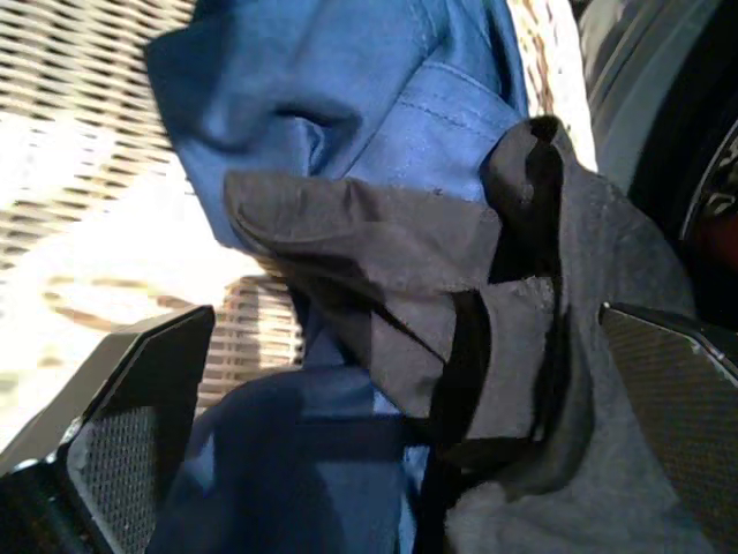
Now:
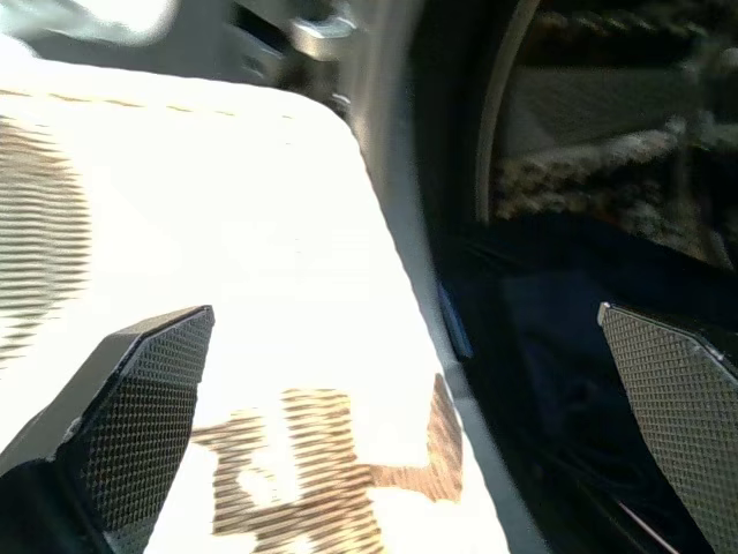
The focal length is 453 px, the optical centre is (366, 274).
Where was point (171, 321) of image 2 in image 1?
on the gripper
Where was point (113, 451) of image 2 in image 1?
on the gripper
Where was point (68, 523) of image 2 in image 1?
on the gripper
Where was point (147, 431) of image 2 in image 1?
on the gripper
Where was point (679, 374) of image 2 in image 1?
on the gripper
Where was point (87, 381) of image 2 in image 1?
on the gripper
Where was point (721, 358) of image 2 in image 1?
on the gripper
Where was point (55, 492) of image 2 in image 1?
on the gripper
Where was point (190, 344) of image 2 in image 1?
on the gripper
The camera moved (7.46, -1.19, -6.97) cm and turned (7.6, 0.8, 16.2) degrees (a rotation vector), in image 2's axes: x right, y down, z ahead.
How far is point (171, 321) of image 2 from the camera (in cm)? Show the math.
Match in image 1: it moves with the camera, so can't triangulate
Estimated depth ~ 9.2 cm
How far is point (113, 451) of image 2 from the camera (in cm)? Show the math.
Match in image 1: it moves with the camera, so can't triangulate
Estimated depth ~ 7.1 cm
